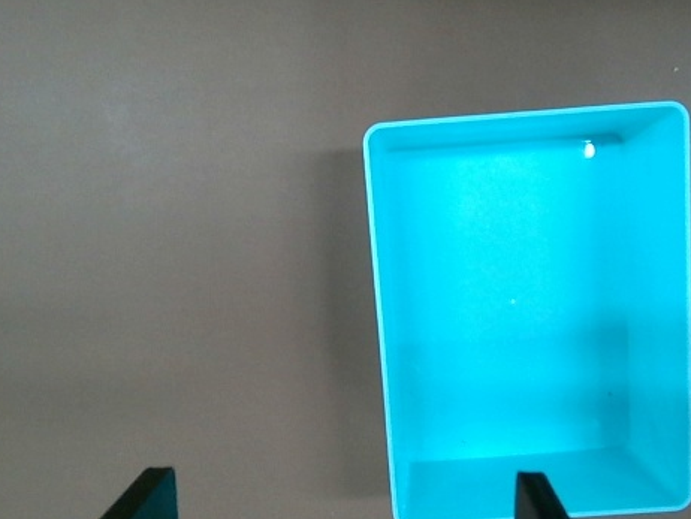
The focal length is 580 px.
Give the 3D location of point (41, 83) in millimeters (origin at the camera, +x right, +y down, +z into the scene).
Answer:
(-273, -158, 542)

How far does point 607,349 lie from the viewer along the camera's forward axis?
20.38 inches

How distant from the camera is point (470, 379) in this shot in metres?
0.533

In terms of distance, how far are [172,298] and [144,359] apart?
6.6 cm

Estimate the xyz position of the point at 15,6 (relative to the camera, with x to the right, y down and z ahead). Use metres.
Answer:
(-0.291, -0.224, 0.538)

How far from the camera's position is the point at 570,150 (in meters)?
0.506

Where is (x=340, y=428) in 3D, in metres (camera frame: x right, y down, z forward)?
(-0.005, 0.161, 0.548)

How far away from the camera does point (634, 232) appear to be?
49.0cm

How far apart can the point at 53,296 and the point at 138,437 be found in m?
0.155

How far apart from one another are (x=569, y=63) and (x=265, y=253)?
0.320 metres

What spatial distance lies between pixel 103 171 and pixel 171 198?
0.216 feet

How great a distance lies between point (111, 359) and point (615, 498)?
0.465 m

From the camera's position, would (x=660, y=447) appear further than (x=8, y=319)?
No

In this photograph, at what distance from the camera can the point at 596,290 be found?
0.514m

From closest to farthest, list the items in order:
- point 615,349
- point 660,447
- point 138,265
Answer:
point 660,447, point 615,349, point 138,265

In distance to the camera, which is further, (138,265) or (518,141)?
(138,265)

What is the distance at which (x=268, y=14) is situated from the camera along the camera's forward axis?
0.519 m

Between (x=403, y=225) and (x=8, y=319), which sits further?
(x=8, y=319)

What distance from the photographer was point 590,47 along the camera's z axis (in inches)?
19.57

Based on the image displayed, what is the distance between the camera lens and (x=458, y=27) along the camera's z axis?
1.660ft

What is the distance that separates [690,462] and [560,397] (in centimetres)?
12.9

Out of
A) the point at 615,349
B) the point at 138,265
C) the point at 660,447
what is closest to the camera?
the point at 660,447

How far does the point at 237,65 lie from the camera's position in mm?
525
